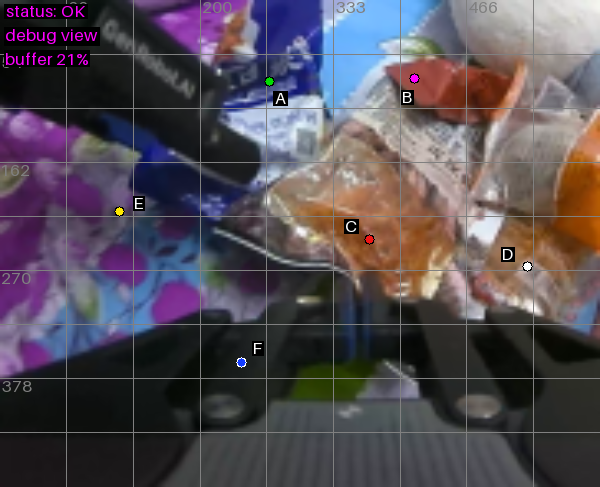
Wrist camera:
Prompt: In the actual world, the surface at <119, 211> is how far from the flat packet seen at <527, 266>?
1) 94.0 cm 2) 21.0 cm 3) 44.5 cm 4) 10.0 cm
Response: 2)

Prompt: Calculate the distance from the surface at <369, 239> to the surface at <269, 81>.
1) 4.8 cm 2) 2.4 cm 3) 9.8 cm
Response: 3)

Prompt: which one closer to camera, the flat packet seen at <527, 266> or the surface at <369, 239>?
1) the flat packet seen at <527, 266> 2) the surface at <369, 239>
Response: 2)

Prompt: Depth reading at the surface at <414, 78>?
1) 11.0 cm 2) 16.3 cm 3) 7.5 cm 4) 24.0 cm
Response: 4)

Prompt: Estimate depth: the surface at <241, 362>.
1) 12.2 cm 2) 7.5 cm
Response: 2)

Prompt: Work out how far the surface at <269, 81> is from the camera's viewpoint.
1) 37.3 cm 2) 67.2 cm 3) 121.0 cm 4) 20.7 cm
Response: 4)

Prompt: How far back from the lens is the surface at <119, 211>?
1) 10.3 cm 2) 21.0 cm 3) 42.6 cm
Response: 2)

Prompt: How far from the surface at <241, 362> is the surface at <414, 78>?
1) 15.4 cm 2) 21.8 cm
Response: 2)

